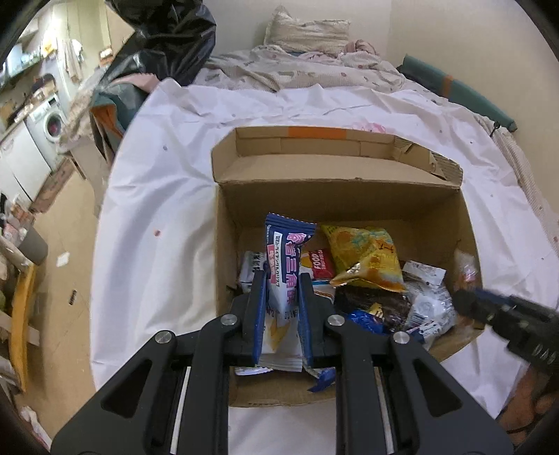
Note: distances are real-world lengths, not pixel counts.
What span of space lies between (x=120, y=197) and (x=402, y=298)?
0.42 m

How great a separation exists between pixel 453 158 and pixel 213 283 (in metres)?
0.69

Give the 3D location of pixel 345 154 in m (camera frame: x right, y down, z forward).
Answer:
(0.111, -0.119, 0.345)

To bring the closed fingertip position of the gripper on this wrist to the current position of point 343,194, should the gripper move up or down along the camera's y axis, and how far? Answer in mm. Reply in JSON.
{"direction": "up", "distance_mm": 65}

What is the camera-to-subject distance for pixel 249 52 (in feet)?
3.07

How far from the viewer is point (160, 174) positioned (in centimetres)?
32.7

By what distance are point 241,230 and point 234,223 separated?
24 millimetres

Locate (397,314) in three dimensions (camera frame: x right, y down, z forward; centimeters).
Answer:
(12.7, 9.7, 19.4)

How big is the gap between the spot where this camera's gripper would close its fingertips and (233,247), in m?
0.11

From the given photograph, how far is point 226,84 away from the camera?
2.158 ft

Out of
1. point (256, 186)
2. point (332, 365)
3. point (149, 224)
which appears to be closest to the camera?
point (332, 365)

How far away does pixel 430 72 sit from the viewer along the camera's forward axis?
825mm

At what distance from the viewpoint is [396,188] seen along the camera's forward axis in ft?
0.65

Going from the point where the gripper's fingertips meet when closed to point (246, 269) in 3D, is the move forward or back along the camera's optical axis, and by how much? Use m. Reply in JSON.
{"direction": "forward", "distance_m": 0.100}

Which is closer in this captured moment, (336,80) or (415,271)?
(415,271)

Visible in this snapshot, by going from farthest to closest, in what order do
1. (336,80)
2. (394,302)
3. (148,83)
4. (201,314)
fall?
(336,80)
(148,83)
(201,314)
(394,302)

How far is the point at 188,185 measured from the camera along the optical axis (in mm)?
359

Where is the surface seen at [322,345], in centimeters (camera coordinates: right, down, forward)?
(1.5, 4.3, 6.8)

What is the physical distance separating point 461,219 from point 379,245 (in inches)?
4.93

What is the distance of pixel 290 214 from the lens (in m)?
0.24

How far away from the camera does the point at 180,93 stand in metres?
0.40

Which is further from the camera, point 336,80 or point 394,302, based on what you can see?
point 336,80

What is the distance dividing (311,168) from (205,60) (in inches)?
24.17

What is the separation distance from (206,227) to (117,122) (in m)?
0.29

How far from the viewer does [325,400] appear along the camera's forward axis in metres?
0.12

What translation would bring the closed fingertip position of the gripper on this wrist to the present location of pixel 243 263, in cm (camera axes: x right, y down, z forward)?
(-4.2, 1.0, 10.9)
